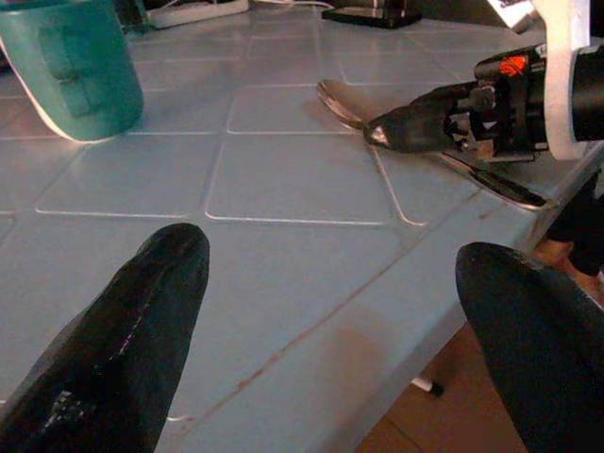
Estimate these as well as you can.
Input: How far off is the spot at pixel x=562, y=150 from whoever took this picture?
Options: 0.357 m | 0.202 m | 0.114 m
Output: 0.202 m
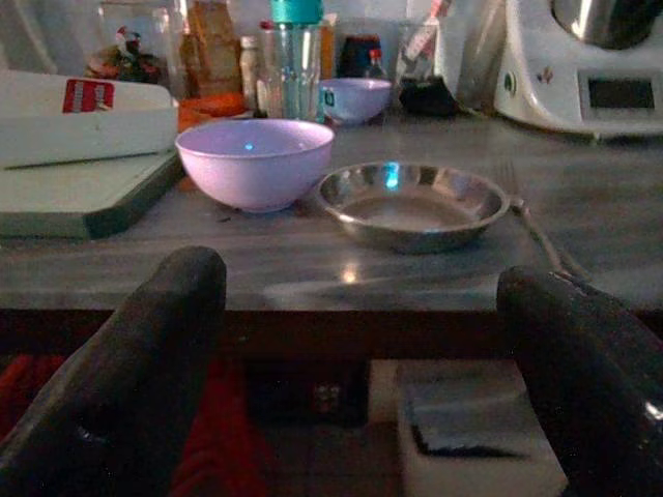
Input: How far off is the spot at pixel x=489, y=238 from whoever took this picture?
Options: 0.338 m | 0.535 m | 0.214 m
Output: 0.338 m
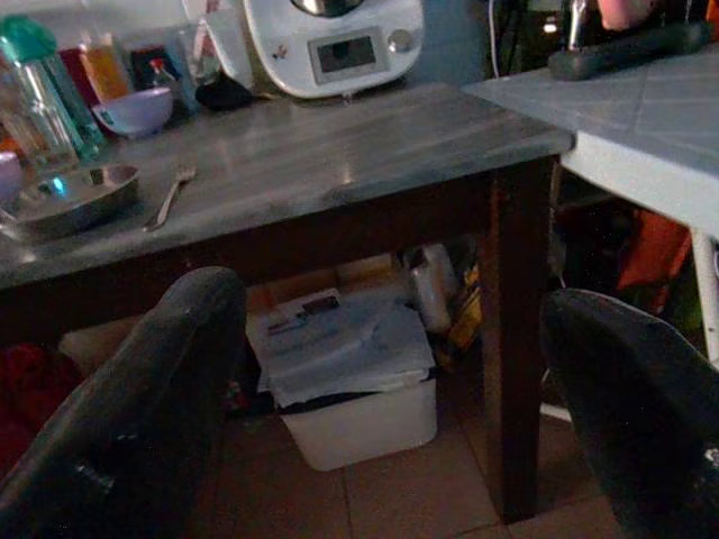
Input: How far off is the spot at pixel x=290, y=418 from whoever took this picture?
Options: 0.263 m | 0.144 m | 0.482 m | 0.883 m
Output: 0.883 m
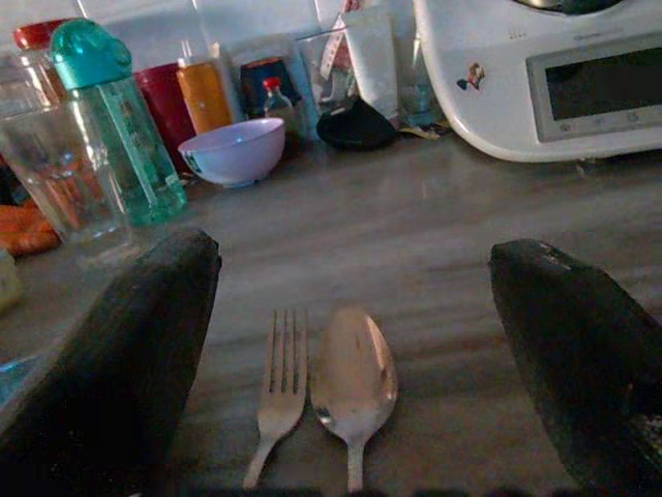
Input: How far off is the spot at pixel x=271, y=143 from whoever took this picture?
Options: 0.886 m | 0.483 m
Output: 0.483 m
